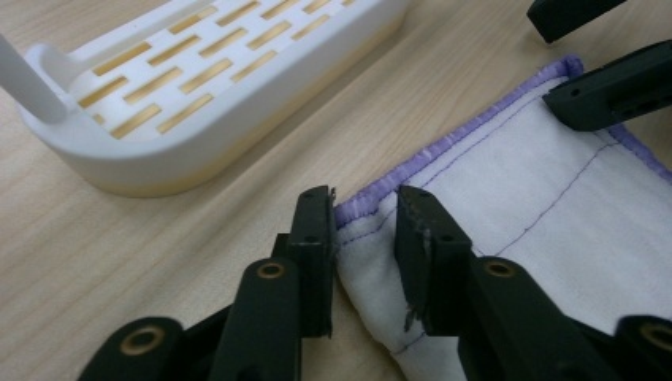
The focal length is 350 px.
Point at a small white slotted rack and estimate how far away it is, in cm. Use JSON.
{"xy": [149, 107], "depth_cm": 11.5}
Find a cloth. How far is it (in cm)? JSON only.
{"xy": [553, 194], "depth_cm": 12.6}
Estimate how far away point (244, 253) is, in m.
0.108
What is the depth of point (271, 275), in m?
0.066
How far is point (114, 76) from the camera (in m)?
0.120
